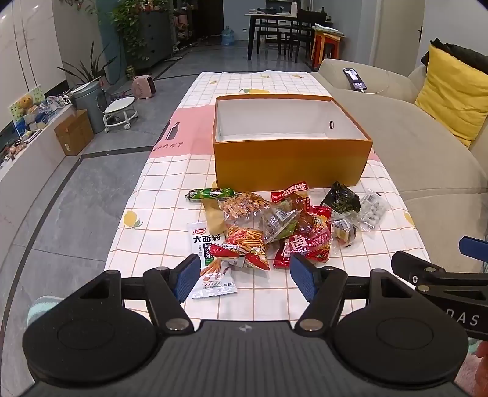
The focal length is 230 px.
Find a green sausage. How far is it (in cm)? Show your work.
Pixel: (211, 193)
Opposite edges: (185, 196), (235, 192)
Apparent size = sqrt((235 - 185)**2 + (196 - 192)**2) = 50 px
Actual size ~ 9.3 cm
Distance = focal length * actual size / apparent size = 230 * 9.3 / 50 = 42.8 cm
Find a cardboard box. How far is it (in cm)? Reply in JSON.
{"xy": [74, 132], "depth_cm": 122.7}
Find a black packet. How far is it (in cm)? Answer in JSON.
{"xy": [340, 198], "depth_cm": 39.5}
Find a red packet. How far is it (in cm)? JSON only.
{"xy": [308, 247], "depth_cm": 32.0}
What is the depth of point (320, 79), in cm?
101.5
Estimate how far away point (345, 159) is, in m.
0.393
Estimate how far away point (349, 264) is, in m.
0.331
